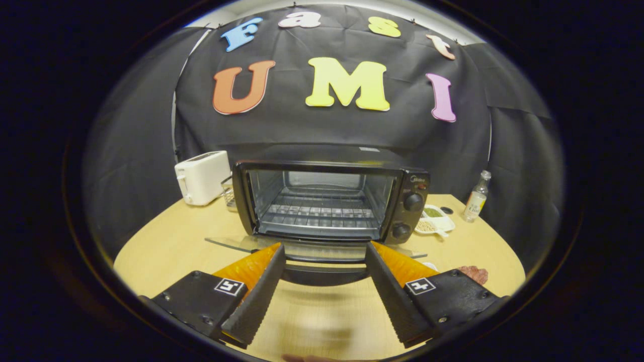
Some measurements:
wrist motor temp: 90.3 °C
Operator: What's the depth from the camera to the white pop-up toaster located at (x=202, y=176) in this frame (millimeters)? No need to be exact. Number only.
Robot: 398
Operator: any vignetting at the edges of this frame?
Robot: yes, heavy black fisheye vignette
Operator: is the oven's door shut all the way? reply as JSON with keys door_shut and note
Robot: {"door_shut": false, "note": "the oven door is open, folded down at the front"}
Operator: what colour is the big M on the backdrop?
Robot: yellow
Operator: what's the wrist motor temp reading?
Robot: 90.3 °C
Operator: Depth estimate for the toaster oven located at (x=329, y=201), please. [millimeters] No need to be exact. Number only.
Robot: 432
